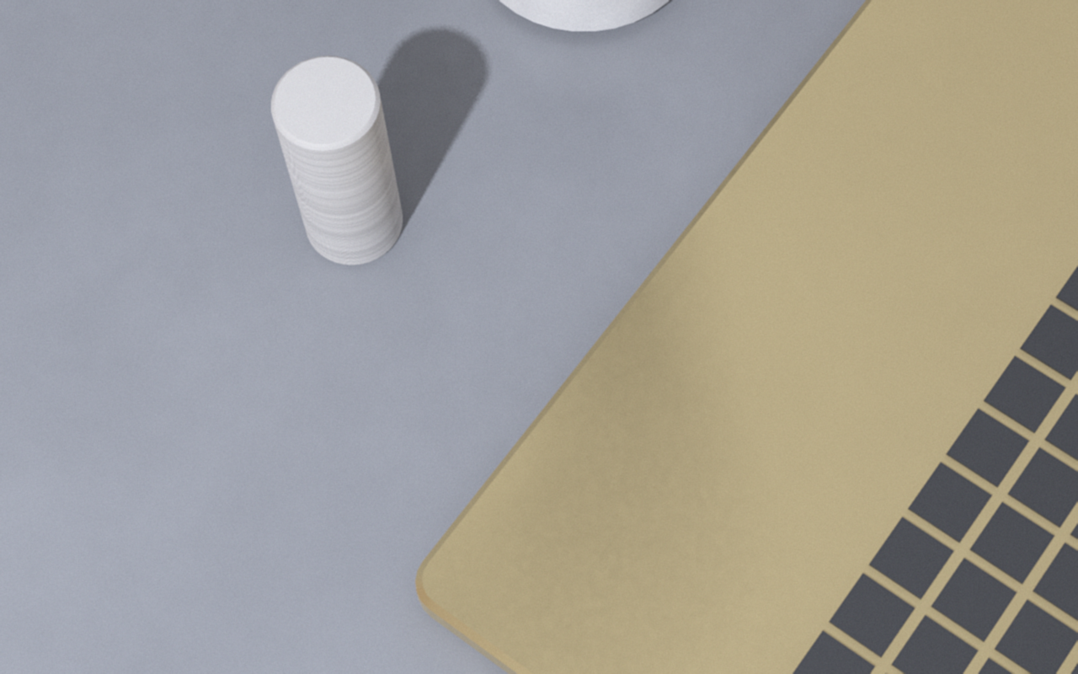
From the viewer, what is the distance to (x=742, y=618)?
1.668 feet

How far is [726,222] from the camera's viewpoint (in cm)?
55.4

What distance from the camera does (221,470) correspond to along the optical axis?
541 millimetres

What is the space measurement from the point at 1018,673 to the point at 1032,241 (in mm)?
124

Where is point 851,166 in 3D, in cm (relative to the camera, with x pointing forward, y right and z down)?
(56.1, 8.9, -4.9)

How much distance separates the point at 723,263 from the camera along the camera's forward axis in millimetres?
549

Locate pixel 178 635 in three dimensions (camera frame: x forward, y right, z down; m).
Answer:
(0.522, -0.096, 0.079)

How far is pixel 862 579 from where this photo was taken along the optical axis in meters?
0.511

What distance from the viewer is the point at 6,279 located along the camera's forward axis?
0.566 meters

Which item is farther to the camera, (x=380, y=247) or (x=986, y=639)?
(x=380, y=247)

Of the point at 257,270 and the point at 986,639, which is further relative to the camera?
the point at 257,270

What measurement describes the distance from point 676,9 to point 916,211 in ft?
0.331

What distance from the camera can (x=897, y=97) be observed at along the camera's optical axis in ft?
1.868

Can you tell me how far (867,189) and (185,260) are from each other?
0.644 ft

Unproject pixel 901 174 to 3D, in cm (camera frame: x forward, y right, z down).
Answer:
(55.9, 10.3, -4.6)

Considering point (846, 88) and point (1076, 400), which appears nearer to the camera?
point (1076, 400)

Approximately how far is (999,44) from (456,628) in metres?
0.234

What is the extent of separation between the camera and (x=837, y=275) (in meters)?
0.547

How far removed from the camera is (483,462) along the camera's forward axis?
1.772 ft

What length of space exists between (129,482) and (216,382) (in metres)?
0.037
